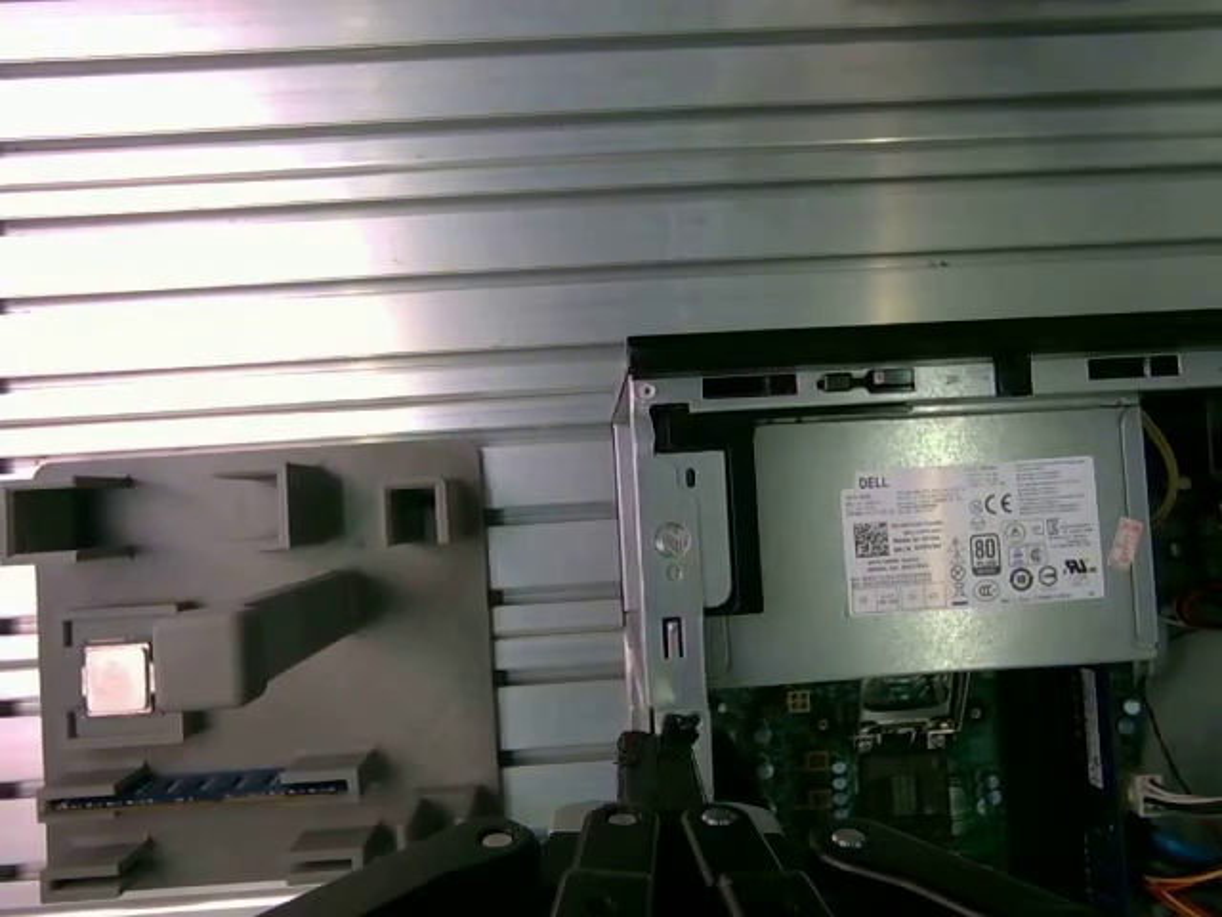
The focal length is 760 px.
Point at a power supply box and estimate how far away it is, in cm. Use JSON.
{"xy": [936, 545], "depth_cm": 22.2}
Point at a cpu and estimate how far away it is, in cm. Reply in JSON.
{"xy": [121, 677], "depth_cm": 35.2}
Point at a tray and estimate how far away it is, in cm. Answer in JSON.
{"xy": [289, 709], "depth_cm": 36.7}
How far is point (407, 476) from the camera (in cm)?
37.2
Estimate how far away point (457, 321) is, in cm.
38.1
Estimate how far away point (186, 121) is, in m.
0.38
